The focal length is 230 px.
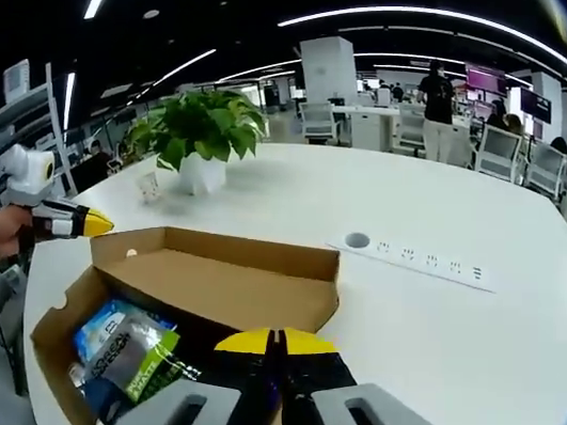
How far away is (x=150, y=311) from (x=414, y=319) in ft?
0.986

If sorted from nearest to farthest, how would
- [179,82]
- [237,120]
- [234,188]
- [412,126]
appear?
[237,120] → [234,188] → [412,126] → [179,82]

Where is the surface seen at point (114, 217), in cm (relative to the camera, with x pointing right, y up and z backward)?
(-53.8, -0.8, -57.7)

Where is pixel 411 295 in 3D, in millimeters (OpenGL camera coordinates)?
(168, -105, -245)

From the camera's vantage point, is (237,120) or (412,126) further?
(412,126)

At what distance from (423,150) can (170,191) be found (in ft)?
9.264

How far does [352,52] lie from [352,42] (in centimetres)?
35.2

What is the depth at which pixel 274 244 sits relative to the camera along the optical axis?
0.296 m

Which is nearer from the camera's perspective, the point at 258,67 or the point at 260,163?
the point at 260,163

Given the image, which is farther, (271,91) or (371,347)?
(271,91)

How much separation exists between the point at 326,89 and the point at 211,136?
501.8 cm

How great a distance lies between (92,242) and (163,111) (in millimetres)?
343

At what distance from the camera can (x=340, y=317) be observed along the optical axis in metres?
0.237

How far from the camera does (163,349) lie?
5.60 inches

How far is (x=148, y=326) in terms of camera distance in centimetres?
16.4

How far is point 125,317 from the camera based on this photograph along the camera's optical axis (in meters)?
0.175

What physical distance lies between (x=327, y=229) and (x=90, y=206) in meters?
0.992

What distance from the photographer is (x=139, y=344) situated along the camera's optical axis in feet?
0.477

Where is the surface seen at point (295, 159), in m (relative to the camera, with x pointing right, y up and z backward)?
(0.044, 0.193, -0.809)

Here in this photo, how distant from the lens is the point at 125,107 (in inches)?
175.13

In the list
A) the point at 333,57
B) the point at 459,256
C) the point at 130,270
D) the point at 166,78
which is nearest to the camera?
the point at 130,270

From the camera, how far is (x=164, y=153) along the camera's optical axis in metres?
0.446

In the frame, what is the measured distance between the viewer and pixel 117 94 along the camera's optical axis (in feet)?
13.718
